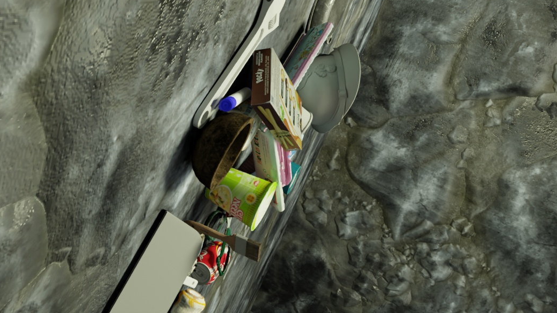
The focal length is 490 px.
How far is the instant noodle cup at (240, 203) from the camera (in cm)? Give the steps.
Edge pixels: (206, 188), (259, 223)
True size ≈ 11.7 cm
Size in the image = √((259 - 206)² + (223 - 188)²) = 64 px
Depth = focal length · true size / size in the image = 490 · 11.7 / 64 = 89.6 cm
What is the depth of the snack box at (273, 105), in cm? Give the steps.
Edge pixels: (253, 58), (301, 146)
True size ≈ 17.3 cm
Size in the image = √((301 - 253)² + (146 - 58)²) = 100 px
Depth = focal length · true size / size in the image = 490 · 17.3 / 100 = 84.8 cm
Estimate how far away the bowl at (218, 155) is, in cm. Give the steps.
Edge pixels: (243, 114), (206, 187)
True size ≈ 12.0 cm
Size in the image = √((243 - 206)² + (187 - 114)²) = 82 px
Depth = focal length · true size / size in the image = 490 · 12.0 / 82 = 71.7 cm
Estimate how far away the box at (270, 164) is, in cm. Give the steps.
Edge pixels: (271, 133), (276, 209)
True size ≈ 14.7 cm
Size in the image = √((276 - 271)² + (209 - 133)²) = 76 px
Depth = focal length · true size / size in the image = 490 · 14.7 / 76 = 94.8 cm
